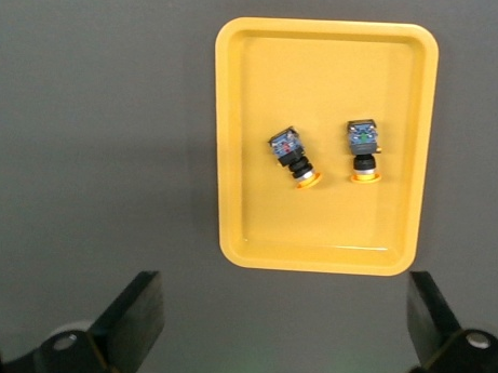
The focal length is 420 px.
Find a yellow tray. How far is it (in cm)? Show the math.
Position in the image: (309, 75)
Edge pixels: (317, 270), (328, 20)
Size in pixels = sqrt((328 - 317)^2 + (270 - 20)^2) = 250 px
True size: about 33.3 cm
Depth = focal length * true size / size in pixels = 420 * 33.3 / 250 = 55.9 cm
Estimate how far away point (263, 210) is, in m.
0.585
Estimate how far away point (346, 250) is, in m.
0.593
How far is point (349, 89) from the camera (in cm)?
53.4
